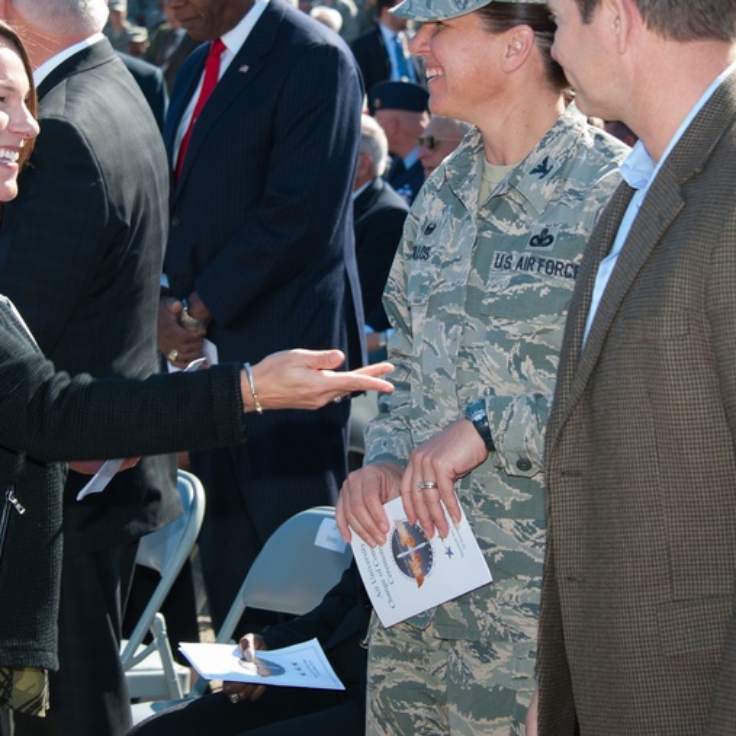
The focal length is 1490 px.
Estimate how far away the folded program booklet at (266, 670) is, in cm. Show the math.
Endpoints: (184, 657), (330, 666)
Physical size ≈ 30.7 cm
Apparent size = √((330 − 184)² + (666 − 657)²) = 146 px
Distance = focal length × physical size ÷ apparent size = 1490 × 30.7 ÷ 146 = 313.3 cm
